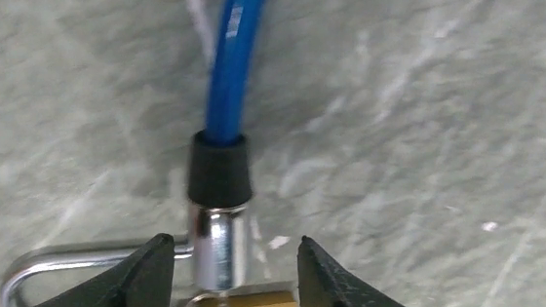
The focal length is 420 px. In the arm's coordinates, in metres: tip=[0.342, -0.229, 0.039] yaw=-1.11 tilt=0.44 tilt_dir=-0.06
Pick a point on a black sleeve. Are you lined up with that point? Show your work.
Black sleeve: pixel (221, 172)
Spot straight below the gripper: (233, 233)
Error right in the image ≈ -0.003 m
Error up in the image ≈ 0.025 m
Image right, in the arm's axes = (cos(yaw), sin(yaw)) = (cos(-1.11), sin(-1.11)) = (0.445, -0.896)
Image up, in the arm's axes = (-sin(yaw), cos(yaw)) = (0.896, 0.445)
Move = error right · image right + error up · image up = -0.003 · (0.445, -0.896) + 0.025 · (0.896, 0.445) = (0.021, 0.014) m
Goal = tip + move = (0.342, -0.229) + (0.021, 0.014) = (0.363, -0.215) m
Length of the move = √(0.021² + 0.014²) = 0.025 m
Lined up (within 0.02 m)? 0.025 ≥ 0.02, so no
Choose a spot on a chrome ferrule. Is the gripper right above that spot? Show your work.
Chrome ferrule: pixel (220, 244)
Spot straight below the gripper: (233, 233)
Error right in the image ≈ -0.005 m
Error up in the image ≈ -0.003 m
Image right, in the arm's axes = (cos(yaw), sin(yaw)) = (cos(-1.11), sin(-1.11)) = (0.445, -0.896)
Image up, in the arm's axes = (-sin(yaw), cos(yaw)) = (0.896, 0.445)
Move = error right · image right + error up · image up = -0.005 · (0.445, -0.896) + (-0.003) · (0.896, 0.445) = (-0.005, 0.003) m
Goal = tip + move = (0.342, -0.229) + (-0.005, 0.003) = (0.337, -0.226) m
Length of the move = √((-0.005)² + 0.003²) = 0.006 m
Lined up (within 0.02 m)? 0.006 < 0.02, so yes
